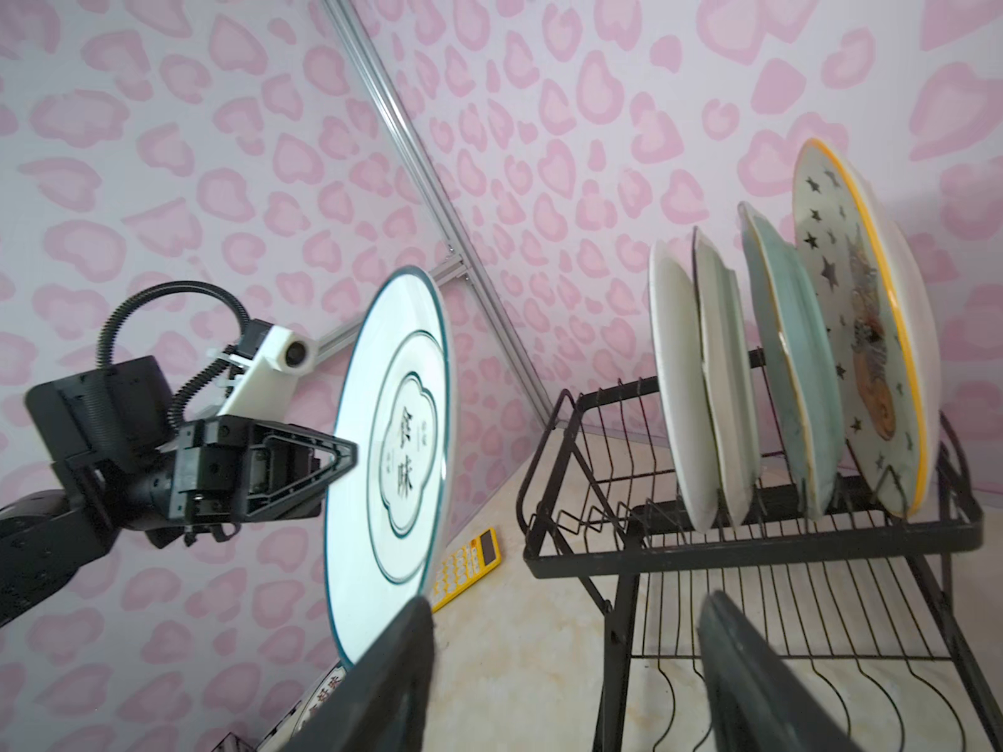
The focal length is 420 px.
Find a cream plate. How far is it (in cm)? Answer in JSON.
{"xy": [672, 296], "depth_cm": 23.5}
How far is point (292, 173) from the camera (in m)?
0.672
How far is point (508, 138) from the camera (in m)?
0.644
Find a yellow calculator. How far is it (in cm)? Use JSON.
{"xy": [463, 568], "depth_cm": 69.1}
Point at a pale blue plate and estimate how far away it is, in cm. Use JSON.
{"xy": [802, 377], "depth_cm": 19.9}
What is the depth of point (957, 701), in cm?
31.8
